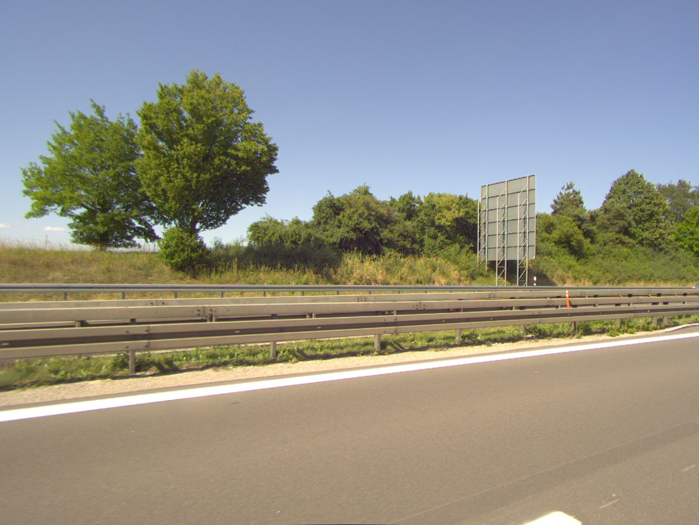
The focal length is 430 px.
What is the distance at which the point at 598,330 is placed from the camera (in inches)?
436

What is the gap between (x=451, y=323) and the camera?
27.2 ft

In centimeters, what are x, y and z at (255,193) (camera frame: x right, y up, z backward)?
(-547, 386, -2511)

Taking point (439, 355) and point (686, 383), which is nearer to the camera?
point (686, 383)

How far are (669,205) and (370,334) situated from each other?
71.9 m

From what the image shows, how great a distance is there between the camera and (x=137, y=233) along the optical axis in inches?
1149

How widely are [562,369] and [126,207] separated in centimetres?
2867

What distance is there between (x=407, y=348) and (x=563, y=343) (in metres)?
3.44

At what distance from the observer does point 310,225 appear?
102 feet

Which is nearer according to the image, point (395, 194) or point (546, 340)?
point (546, 340)

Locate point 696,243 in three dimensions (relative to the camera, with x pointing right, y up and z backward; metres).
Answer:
(47.82, 2.48, -59.29)

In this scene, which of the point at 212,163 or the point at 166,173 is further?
the point at 166,173

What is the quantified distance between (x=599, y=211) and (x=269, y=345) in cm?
5708

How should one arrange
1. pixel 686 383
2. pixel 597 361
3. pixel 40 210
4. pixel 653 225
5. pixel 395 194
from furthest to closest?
pixel 653 225 → pixel 395 194 → pixel 40 210 → pixel 597 361 → pixel 686 383

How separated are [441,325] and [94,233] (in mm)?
23893

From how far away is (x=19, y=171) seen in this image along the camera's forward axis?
24.5 metres

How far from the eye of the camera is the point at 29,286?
626 inches

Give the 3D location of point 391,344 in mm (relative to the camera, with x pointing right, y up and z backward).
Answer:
(780, -1457, -7980)

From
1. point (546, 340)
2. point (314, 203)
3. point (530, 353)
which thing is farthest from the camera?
point (314, 203)

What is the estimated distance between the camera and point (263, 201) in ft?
83.3

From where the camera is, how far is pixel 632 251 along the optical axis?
50.4m

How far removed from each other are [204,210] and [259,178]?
11.5 ft

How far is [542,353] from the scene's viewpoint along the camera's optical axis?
7.72m
